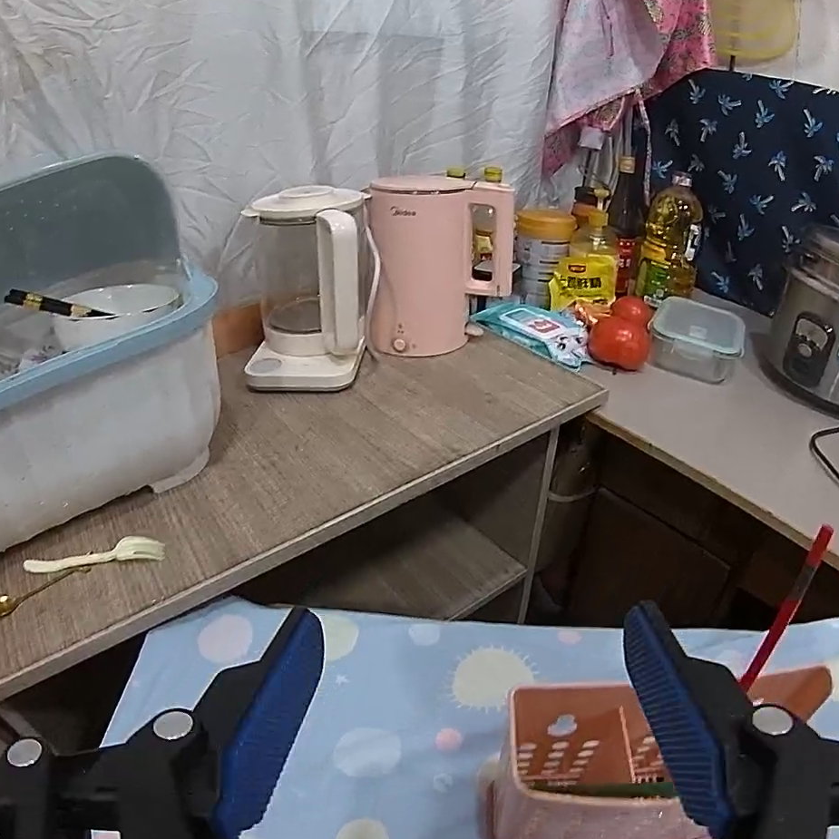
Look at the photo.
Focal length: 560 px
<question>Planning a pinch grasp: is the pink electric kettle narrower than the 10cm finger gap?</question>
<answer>no</answer>
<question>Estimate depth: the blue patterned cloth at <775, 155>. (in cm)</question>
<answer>86.0cm</answer>
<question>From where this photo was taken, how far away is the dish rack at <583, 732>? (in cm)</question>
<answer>28.3cm</answer>
